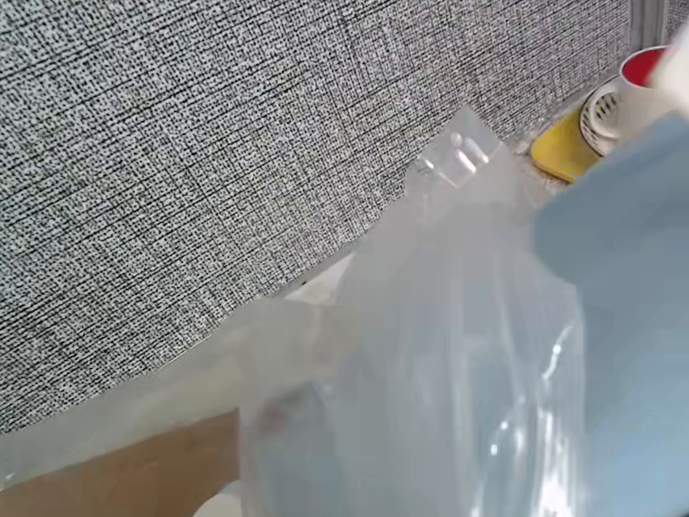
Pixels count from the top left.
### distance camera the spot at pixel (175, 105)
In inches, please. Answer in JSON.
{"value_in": 20.5}

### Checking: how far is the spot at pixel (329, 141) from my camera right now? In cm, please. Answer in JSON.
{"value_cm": 58.8}

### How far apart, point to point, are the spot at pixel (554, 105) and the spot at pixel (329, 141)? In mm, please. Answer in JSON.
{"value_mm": 322}

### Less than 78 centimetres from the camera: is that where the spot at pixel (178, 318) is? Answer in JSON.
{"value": true}

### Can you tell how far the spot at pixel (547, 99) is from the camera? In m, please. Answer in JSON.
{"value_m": 0.688}

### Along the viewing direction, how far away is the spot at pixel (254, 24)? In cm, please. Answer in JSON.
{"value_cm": 52.2}

